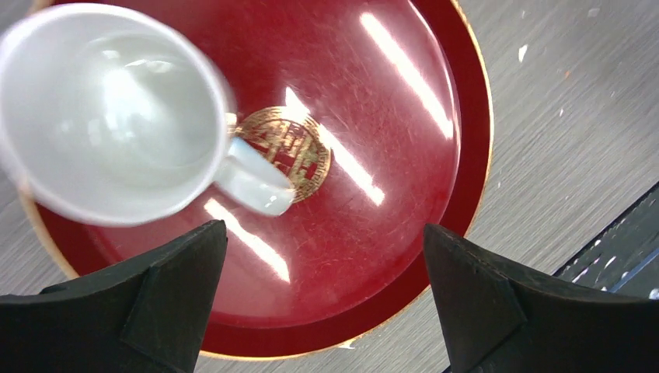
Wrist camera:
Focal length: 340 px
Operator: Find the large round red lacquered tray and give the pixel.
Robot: x=435, y=116
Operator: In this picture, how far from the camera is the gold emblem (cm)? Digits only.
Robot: 24.1
